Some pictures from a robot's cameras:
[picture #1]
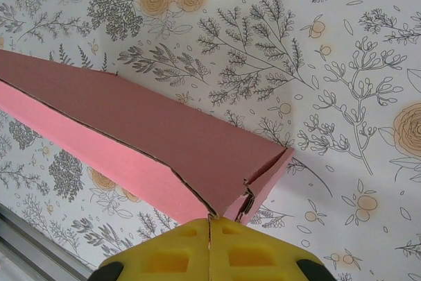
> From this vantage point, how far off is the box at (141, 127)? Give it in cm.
15.1 centimetres.
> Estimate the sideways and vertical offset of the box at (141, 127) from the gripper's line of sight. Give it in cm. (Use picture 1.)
Left: 3.6 centimetres / up: 0.8 centimetres.
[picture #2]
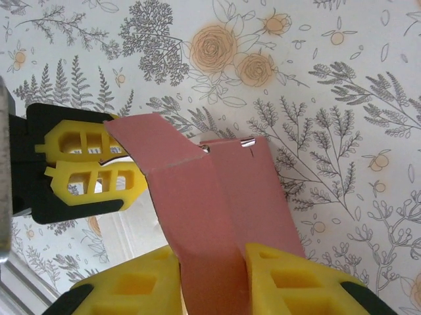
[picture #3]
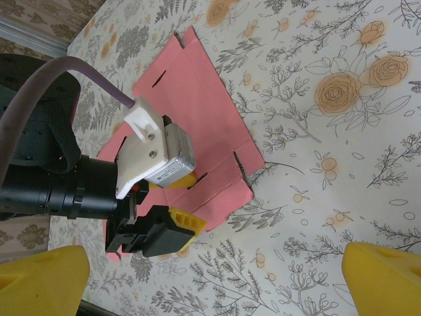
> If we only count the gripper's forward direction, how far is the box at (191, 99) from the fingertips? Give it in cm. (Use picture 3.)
29.6 centimetres.
